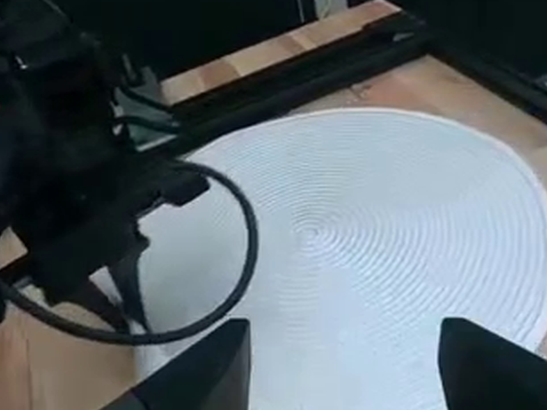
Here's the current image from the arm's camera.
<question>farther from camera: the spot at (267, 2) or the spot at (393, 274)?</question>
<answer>the spot at (267, 2)</answer>
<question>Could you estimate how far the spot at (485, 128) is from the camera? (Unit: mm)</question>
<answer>about 509 millimetres</answer>
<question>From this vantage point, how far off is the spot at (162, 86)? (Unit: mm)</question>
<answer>about 723 millimetres</answer>
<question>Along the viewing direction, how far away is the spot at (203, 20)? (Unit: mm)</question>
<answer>about 1387 millimetres</answer>
